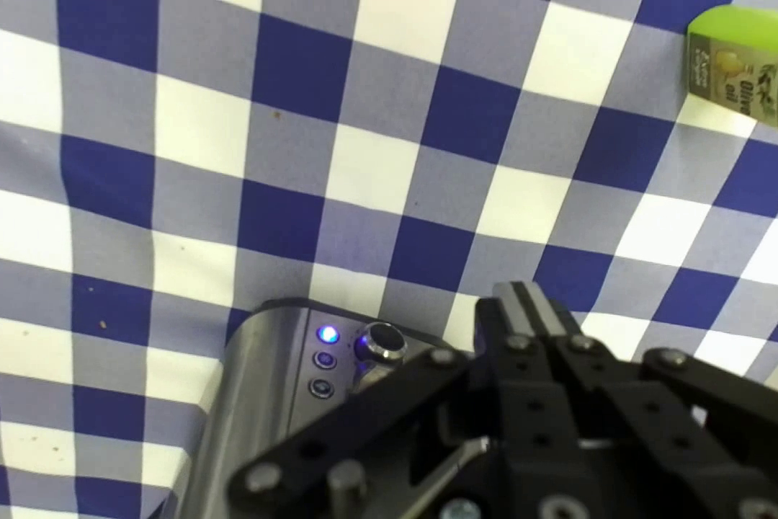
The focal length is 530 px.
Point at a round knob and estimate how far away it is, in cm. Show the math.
Pixel: (380, 347)
Opposite edges: (357, 339), (406, 345)
Size in the image = sqrt((406 - 357)^2 + (345 - 339)^2) = 49 px
True size: about 2.7 cm
Distance = focal length * true size / size in the image = 530 * 2.7 / 49 = 29.2 cm
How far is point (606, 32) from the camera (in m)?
0.269
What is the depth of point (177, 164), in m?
0.285
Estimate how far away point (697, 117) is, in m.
0.291
